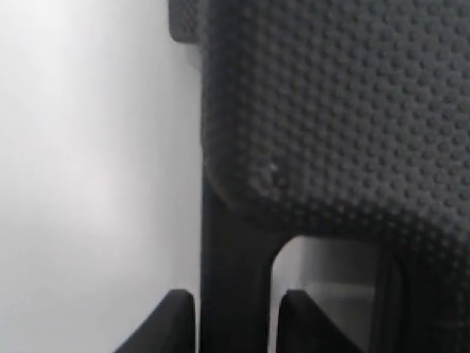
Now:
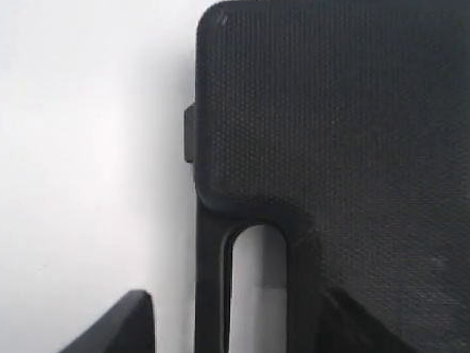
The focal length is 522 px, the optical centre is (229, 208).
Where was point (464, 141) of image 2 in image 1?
out of view
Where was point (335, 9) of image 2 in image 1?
out of view
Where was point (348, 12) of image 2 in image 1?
out of view
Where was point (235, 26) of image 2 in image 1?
out of view
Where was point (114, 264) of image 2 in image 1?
out of view
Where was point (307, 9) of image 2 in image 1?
out of view
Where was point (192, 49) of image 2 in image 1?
out of view
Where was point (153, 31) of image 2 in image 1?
out of view
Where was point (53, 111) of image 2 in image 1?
out of view
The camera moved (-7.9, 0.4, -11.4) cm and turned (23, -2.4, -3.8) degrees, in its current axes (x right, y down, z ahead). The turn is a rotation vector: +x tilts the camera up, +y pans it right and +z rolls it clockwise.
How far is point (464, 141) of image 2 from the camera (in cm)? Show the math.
In image 1: out of view, so can't triangulate
Depth by eye: about 19.0 cm
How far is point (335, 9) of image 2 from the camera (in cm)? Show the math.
In image 1: out of view, so can't triangulate
Depth by eye: about 20.1 cm
